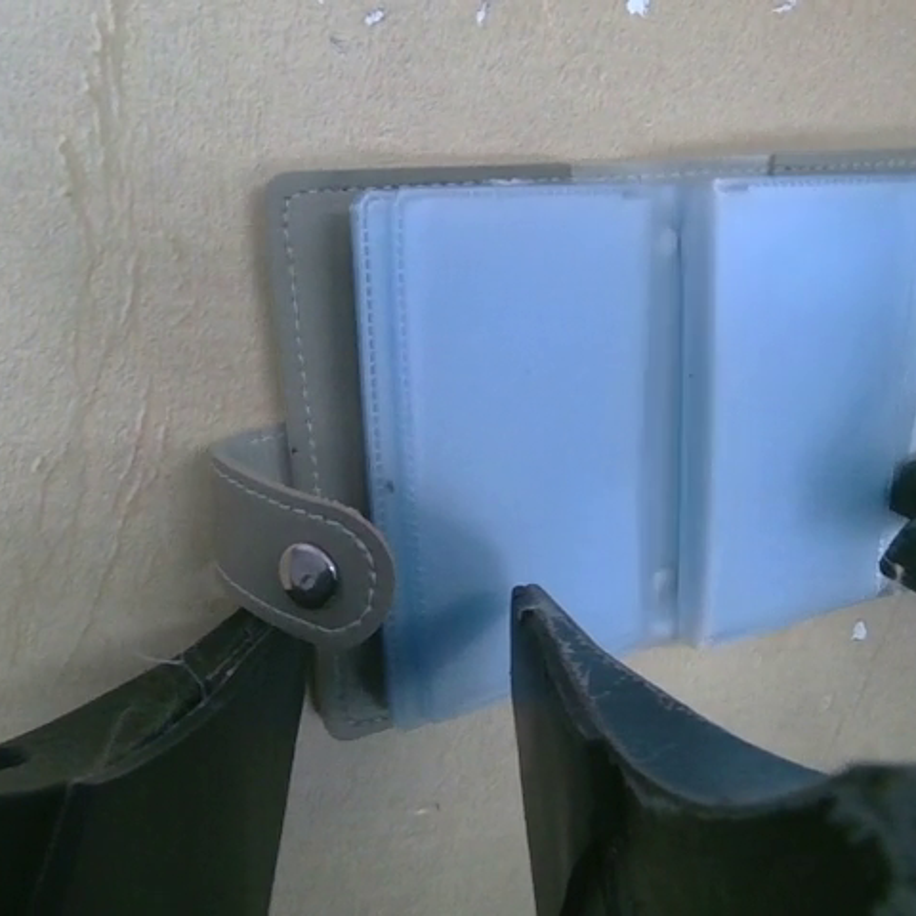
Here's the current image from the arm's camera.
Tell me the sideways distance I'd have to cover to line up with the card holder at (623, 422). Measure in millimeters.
41 right
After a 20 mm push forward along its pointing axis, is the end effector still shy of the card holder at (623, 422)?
yes
